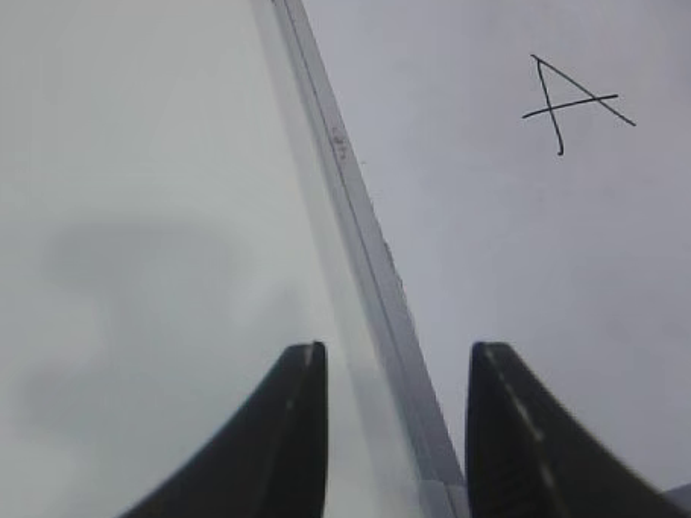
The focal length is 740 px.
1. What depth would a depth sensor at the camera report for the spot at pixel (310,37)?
~44.9 centimeters
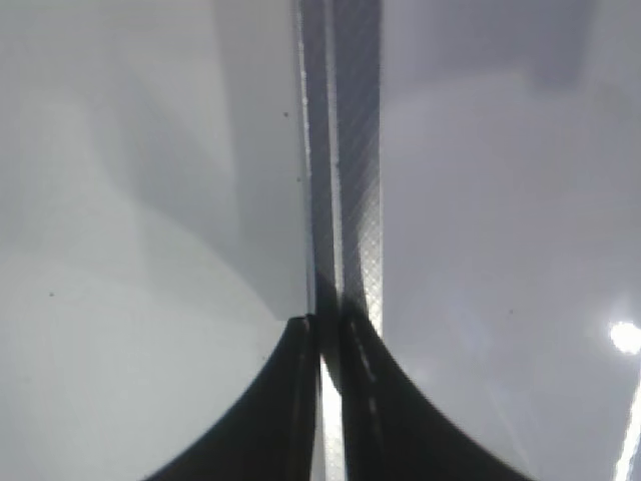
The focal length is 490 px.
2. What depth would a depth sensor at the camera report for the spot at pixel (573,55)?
~10.1 centimeters
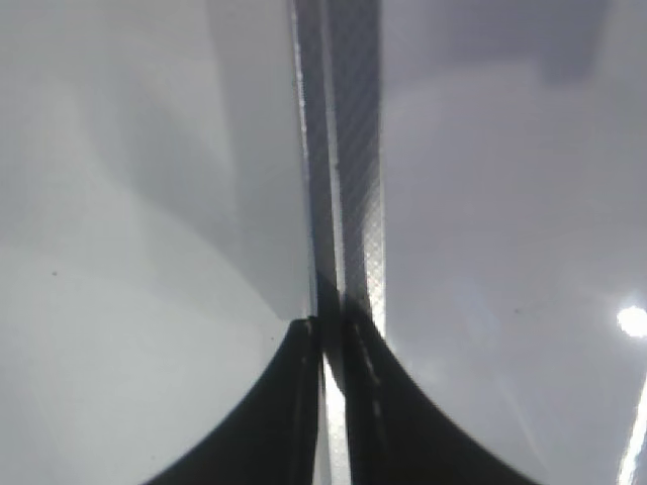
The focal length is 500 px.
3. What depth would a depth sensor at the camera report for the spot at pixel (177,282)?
~11.7 centimeters
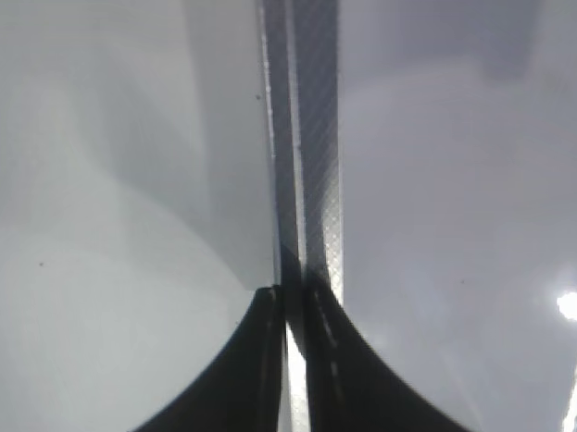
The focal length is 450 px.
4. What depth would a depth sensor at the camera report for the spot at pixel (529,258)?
~12.6 centimeters
